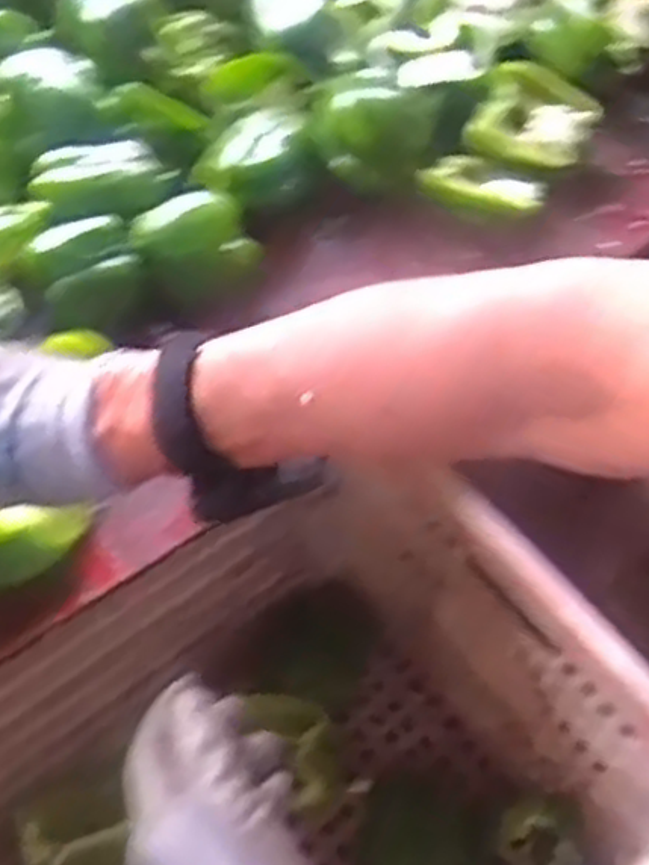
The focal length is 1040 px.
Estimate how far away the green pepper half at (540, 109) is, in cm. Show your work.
Edges: (486, 82), (593, 135)
True size ≈ 9.4 cm
Size in pixels = sqrt((593 - 486)^2 + (135 - 82)^2) = 119 px
Distance from the camera = focal length * true size / size in pixels = 1040 * 9.4 / 119 = 82.2 cm
